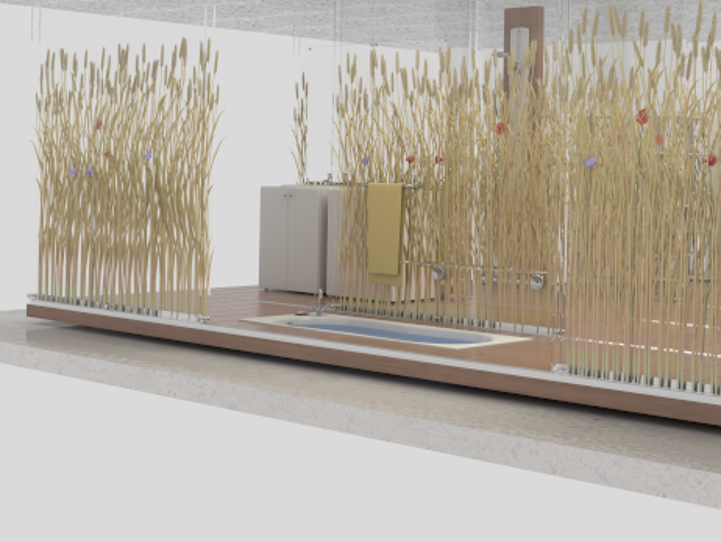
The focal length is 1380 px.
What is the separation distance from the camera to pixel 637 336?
633cm

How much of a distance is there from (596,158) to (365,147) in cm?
282

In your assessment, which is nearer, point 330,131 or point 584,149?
point 584,149

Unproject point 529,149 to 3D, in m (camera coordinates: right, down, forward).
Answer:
(0.99, -0.72, 8.17)

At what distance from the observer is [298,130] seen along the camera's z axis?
11.2 m

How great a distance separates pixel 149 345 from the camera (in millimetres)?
8522

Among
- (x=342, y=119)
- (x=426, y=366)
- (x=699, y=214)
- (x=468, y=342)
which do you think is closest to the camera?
(x=699, y=214)

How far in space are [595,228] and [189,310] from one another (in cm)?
288

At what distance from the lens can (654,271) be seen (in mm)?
6257

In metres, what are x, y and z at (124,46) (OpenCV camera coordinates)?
(-1.51, -1.43, 8.69)

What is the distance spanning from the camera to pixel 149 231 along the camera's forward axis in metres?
8.59

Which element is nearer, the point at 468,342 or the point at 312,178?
the point at 468,342

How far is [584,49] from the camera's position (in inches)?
253

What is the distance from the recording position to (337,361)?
7.59m

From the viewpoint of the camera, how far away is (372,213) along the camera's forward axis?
8.90 m

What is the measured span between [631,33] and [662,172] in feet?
2.12

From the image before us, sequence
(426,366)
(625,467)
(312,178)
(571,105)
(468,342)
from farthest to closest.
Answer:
(312,178) > (468,342) > (426,366) > (571,105) > (625,467)

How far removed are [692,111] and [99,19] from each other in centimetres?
429

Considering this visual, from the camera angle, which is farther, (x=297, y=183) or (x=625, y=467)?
(x=297, y=183)

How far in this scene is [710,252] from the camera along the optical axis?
6074mm

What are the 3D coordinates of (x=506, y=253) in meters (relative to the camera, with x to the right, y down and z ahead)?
(0.86, -0.11, 8.32)

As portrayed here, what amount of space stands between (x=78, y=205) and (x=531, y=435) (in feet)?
13.6

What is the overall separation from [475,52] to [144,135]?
6.94 feet
